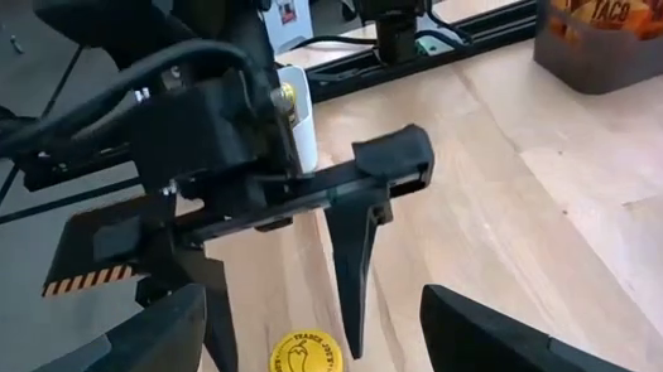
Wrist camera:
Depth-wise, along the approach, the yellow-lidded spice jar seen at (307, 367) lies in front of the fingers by 4.5in.
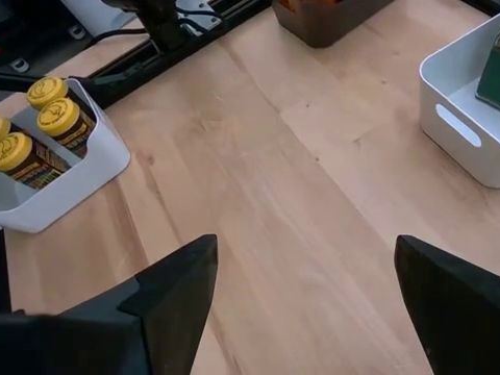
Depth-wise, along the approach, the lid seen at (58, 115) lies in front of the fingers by 12.3in.
